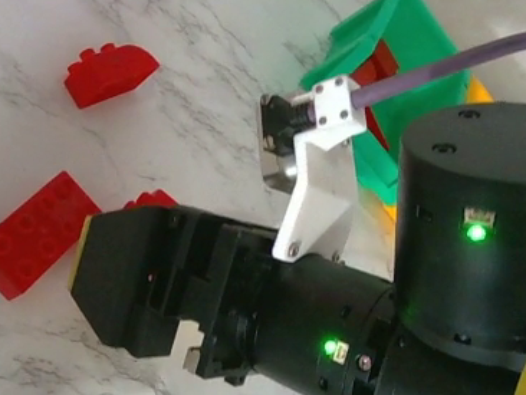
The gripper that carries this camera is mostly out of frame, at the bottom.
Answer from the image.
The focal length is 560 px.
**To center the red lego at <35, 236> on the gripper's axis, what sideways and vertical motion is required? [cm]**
left 9.6 cm, then down 7.2 cm

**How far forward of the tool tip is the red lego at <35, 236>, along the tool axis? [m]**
0.159 m

